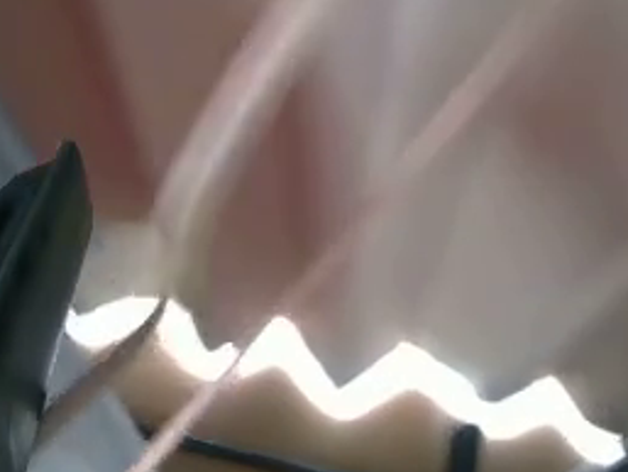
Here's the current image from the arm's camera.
Input: Point column 338, row 392 and point column 333, row 15: which one is nearer to the camera?
Output: Closer: point column 333, row 15
Input: Point column 426, row 412 and point column 270, row 196: which one is nearer to the camera?
Output: Closer: point column 270, row 196
Input: Point column 450, row 434 and point column 492, row 94: which one is nearer to the camera?
Output: Closer: point column 492, row 94
Input: What's the depth to point column 216, row 321? No need to be exact.
Output: 1042mm.
Input: What's the straight distance from point column 216, row 321 over to point column 270, row 196? No need to be exact.
Output: Looks like 356mm.
